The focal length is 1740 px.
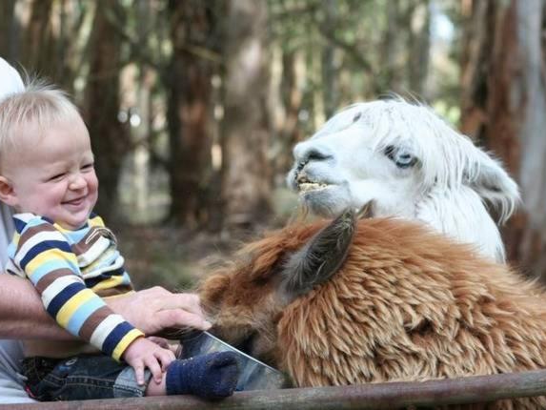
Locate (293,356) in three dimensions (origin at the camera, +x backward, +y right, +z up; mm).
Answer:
(-4133, 50, -359)

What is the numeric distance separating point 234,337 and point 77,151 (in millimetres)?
885

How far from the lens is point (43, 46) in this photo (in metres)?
22.2

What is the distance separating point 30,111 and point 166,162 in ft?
89.3

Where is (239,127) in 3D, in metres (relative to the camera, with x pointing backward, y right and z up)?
(-27.14, -0.52, 1.21)

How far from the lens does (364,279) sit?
4061mm

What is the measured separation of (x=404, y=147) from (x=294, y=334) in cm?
273

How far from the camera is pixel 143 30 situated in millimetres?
34455

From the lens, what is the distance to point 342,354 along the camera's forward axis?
401 cm

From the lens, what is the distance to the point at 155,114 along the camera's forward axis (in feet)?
128

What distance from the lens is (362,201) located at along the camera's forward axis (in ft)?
21.4

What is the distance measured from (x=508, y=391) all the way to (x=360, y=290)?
1.58 ft

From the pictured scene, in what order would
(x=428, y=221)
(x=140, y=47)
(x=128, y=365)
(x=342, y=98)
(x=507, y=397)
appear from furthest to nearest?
(x=342, y=98), (x=140, y=47), (x=428, y=221), (x=128, y=365), (x=507, y=397)

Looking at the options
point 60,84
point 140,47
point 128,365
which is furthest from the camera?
point 140,47

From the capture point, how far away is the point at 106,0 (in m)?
28.4

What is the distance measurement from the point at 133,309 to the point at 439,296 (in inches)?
40.1

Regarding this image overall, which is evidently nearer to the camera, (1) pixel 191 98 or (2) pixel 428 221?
(2) pixel 428 221

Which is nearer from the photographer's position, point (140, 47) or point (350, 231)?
point (350, 231)

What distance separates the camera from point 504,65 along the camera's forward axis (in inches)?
563

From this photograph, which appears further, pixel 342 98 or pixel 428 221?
pixel 342 98

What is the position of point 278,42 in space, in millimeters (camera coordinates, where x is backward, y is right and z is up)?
(-49906, 164, 4667)

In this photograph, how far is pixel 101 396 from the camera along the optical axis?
4.48 meters

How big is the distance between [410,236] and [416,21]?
51.7 m
